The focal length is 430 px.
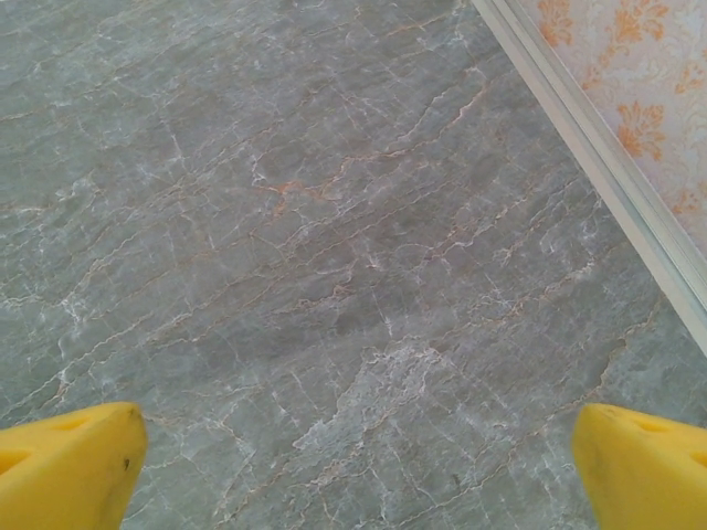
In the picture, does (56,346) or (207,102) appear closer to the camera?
(56,346)

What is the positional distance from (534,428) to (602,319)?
0.269 feet

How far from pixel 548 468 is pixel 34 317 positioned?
1.016 feet

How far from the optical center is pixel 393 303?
0.874ft

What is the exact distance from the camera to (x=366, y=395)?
244mm

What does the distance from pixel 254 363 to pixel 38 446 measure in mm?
183

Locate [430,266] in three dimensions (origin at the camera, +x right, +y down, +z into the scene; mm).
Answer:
(46, 3, 276)

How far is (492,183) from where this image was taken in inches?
11.90

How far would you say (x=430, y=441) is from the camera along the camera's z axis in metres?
0.235

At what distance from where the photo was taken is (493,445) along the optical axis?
0.235 m

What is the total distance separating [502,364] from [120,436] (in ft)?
0.704

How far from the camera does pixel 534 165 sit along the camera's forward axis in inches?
12.17

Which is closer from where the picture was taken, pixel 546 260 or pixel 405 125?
pixel 546 260

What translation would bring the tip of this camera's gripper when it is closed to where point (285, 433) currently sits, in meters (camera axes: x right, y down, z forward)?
(-0.040, 0.059, 0.143)

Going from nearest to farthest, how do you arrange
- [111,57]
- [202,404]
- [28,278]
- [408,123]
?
[202,404] < [28,278] < [408,123] < [111,57]

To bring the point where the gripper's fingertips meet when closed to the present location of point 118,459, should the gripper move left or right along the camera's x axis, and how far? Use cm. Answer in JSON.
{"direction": "left", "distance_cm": 4.8}

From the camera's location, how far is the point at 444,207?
29.4cm

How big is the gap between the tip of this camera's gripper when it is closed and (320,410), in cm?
15.7

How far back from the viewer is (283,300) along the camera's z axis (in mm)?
266

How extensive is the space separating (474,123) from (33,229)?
1.034ft

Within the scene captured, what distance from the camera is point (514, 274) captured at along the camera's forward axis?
0.903ft

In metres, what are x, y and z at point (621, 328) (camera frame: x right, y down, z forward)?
(0.161, 0.041, 0.262)

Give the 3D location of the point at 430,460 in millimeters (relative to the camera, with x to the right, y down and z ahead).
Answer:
(39, 108, 232)

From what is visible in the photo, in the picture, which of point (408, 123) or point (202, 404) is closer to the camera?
point (202, 404)

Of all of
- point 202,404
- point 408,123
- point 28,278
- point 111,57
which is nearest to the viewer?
point 202,404

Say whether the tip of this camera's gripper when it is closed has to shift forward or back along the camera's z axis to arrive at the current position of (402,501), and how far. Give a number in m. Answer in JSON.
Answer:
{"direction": "forward", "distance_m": 0.130}

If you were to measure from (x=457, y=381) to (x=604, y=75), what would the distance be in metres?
0.307
